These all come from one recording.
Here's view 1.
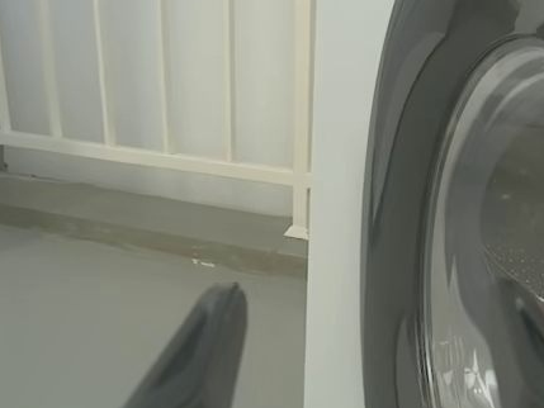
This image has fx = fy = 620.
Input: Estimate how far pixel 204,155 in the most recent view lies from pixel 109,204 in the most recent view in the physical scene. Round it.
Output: 1 foot
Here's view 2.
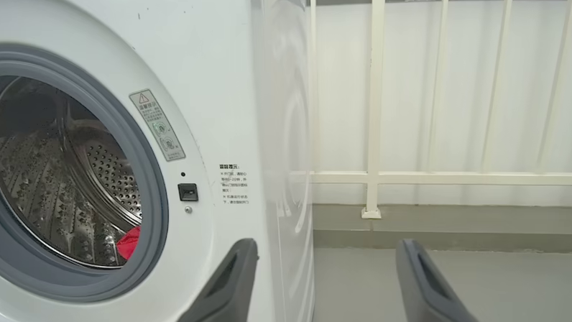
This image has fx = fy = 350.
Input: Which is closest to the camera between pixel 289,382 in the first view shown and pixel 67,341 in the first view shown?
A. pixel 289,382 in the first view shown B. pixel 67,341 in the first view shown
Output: A. pixel 289,382 in the first view shown
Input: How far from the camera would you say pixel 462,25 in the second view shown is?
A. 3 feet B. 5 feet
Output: A. 3 feet
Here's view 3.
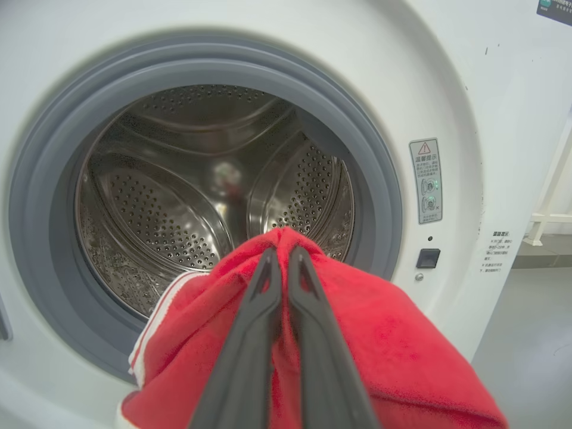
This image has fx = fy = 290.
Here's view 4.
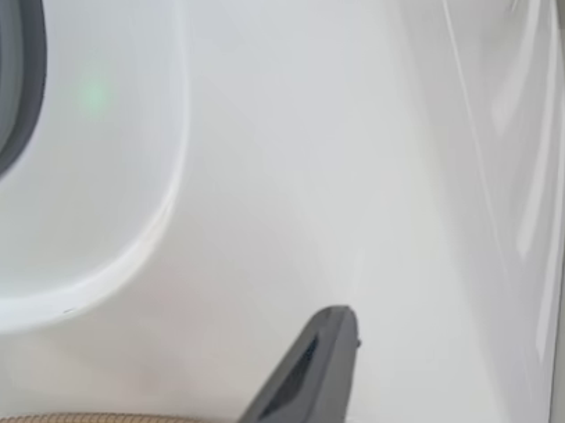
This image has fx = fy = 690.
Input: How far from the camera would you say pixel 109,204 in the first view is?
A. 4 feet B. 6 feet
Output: B. 6 feet
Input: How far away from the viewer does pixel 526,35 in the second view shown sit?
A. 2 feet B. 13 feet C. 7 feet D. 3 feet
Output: D. 3 feet
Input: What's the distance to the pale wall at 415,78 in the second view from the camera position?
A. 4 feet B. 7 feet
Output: A. 4 feet
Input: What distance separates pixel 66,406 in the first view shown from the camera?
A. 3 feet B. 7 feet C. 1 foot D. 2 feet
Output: A. 3 feet
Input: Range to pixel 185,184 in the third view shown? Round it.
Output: 2 feet
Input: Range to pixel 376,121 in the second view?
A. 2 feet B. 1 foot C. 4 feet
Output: C. 4 feet
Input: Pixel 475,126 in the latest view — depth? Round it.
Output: 1 foot
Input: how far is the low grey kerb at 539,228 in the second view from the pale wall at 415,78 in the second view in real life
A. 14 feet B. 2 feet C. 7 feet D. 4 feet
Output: B. 2 feet
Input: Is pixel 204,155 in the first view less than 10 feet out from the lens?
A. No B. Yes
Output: B. Yes
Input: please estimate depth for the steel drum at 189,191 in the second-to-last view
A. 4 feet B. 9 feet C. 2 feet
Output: C. 2 feet
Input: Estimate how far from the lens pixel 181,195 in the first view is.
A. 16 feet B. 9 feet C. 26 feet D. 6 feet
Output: D. 6 feet
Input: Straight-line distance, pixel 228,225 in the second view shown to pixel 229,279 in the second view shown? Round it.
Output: 1 foot
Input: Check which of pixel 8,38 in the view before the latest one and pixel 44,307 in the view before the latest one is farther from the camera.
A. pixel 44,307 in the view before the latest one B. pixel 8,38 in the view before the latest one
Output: A. pixel 44,307 in the view before the latest one
